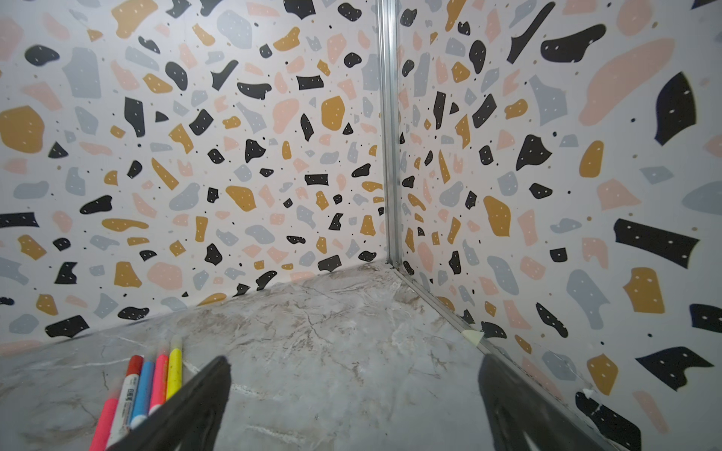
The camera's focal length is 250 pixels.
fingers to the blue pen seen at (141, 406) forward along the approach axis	11.2 centimetres
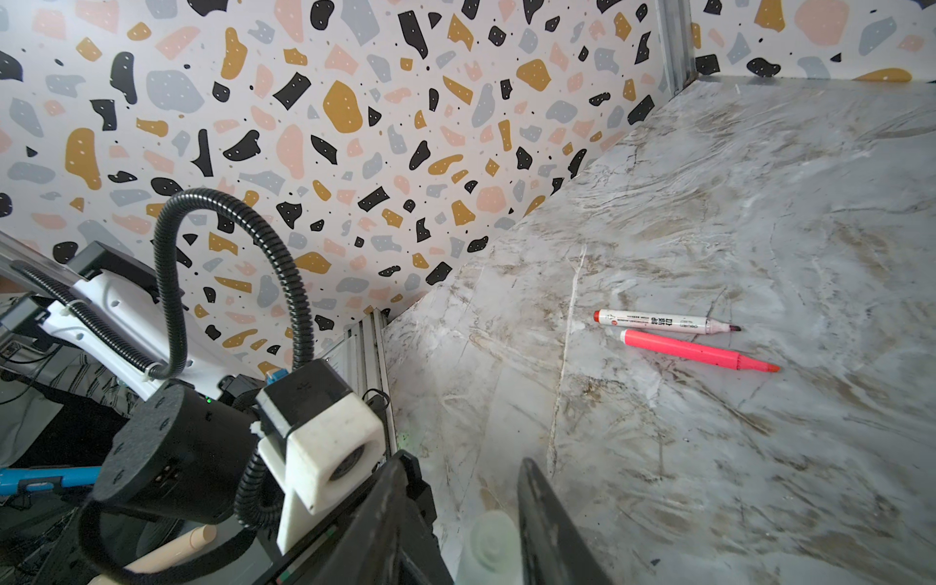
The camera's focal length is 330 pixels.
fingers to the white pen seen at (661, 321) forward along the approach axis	22.3 centimetres
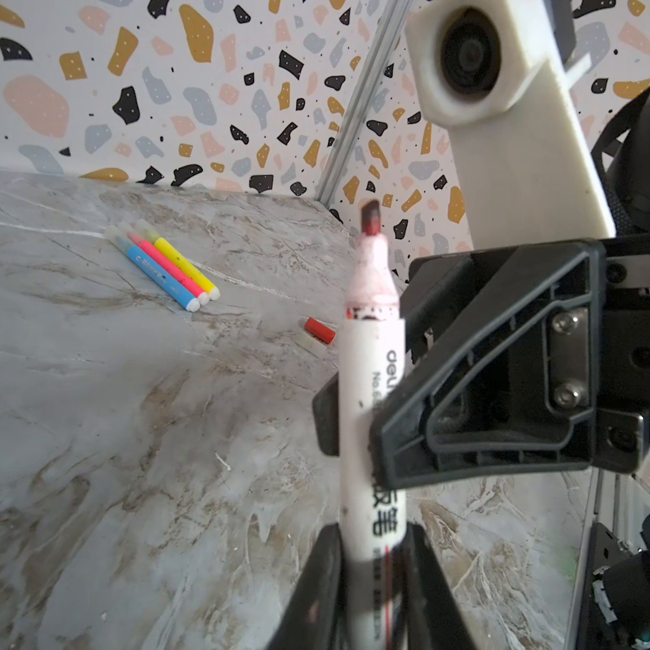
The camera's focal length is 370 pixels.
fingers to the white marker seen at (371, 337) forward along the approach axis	1.2 centimetres
